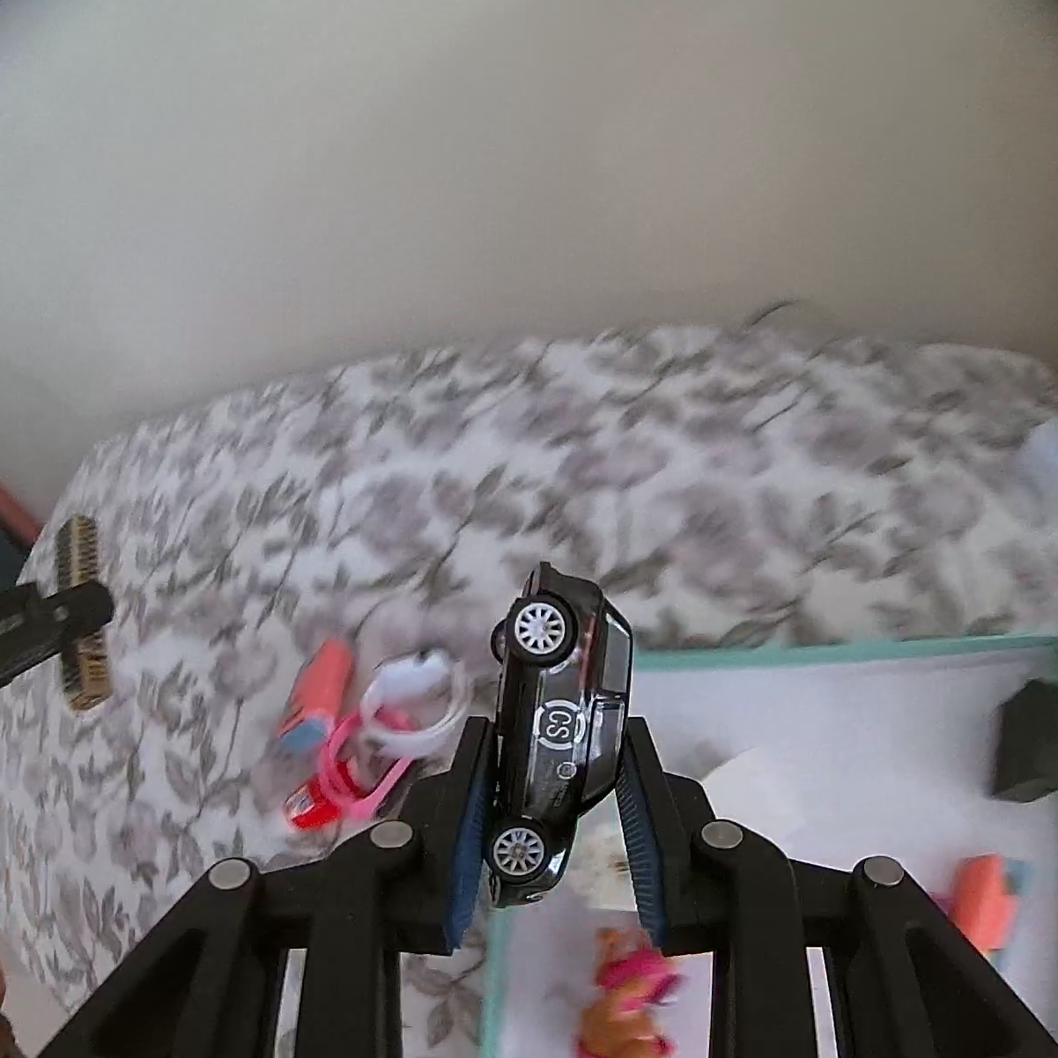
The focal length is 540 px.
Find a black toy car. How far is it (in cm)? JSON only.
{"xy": [561, 647], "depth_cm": 10.6}
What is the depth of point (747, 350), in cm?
37.7
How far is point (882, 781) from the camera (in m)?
0.213
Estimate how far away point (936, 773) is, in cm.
20.6
